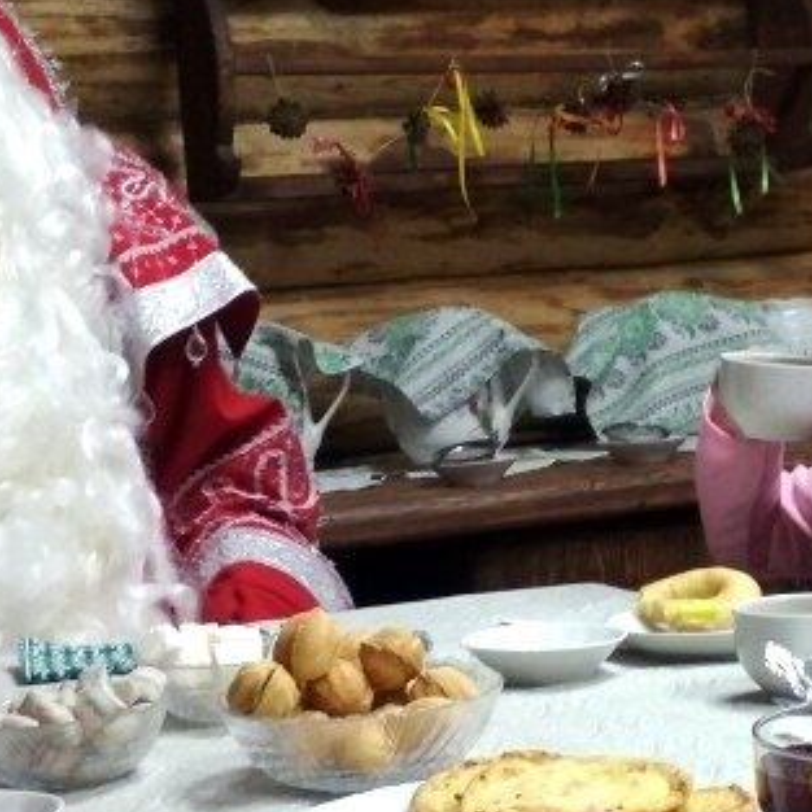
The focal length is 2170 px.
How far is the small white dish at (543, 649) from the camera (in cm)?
180.3
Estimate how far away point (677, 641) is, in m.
1.863
